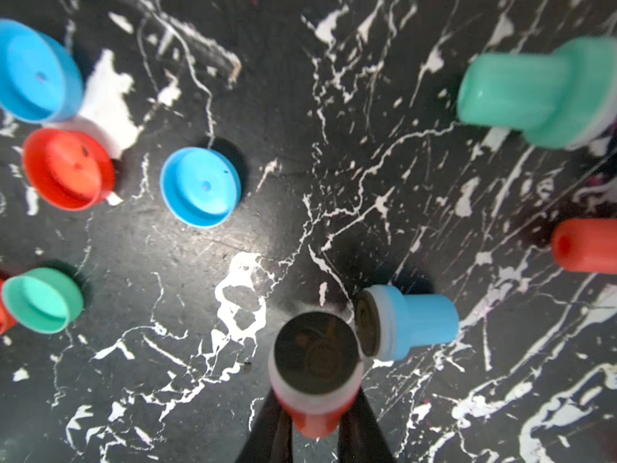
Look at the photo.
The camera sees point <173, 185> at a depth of 3.8in.
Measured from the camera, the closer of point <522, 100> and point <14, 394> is point <522, 100>.
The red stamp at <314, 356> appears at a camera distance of 2.7in.
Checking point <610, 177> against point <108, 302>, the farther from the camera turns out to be point <108, 302>.
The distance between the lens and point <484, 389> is 4.9in.
